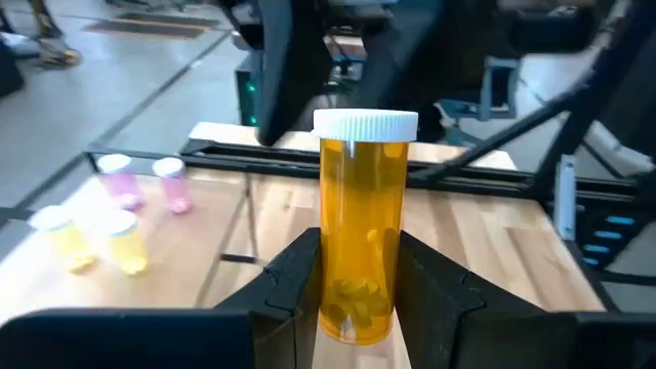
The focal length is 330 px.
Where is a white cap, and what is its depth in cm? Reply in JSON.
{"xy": [346, 124], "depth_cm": 8.1}
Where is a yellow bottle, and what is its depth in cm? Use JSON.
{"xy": [365, 136], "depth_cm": 8.1}
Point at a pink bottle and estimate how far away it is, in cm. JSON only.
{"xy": [167, 167], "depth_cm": 34.9}
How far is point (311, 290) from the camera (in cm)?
7.5
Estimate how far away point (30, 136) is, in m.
2.274
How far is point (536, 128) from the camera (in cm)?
59.0
